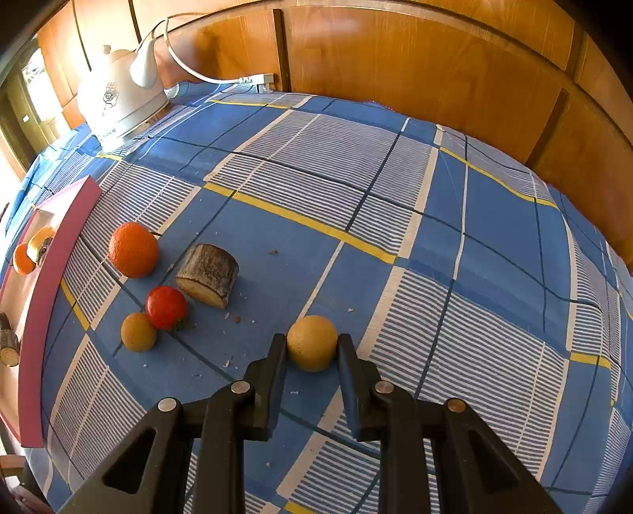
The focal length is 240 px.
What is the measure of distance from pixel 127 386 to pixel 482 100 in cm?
44.9

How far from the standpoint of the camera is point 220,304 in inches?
5.03

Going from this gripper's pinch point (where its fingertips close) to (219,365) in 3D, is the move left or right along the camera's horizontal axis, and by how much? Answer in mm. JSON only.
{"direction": "left", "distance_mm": 52}

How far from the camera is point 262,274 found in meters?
0.147

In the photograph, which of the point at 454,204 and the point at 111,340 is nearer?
the point at 111,340

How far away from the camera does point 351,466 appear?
0.094 m

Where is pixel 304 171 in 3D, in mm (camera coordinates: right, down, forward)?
(-6, -87, 189)

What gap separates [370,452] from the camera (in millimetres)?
97

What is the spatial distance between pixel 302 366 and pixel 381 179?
0.508 ft

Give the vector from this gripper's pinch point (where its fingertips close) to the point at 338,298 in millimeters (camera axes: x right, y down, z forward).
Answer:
(15, -24, 9)

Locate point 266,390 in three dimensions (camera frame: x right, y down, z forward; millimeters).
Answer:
(-16, 40, 78)

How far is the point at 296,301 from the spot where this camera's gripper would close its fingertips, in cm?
2.6

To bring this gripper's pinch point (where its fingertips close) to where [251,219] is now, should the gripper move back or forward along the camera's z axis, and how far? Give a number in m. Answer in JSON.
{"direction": "forward", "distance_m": 0.038}

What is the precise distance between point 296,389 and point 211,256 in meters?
0.083

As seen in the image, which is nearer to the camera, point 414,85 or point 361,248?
point 361,248

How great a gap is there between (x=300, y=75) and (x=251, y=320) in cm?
36.0

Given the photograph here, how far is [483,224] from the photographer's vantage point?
0.524 feet

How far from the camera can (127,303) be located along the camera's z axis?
5.44 inches

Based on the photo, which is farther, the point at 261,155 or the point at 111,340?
the point at 261,155

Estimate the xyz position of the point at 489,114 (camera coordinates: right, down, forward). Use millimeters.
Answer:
(230, -208, 194)

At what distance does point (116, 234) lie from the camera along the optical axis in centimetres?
12.5

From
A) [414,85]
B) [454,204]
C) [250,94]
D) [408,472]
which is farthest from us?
[250,94]

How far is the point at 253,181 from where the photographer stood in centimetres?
18.6

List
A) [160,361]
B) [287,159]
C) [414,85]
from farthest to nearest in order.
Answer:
[414,85]
[287,159]
[160,361]

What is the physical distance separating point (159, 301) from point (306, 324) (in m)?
0.084

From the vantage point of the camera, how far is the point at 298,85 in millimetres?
293

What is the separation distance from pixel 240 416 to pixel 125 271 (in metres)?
0.128
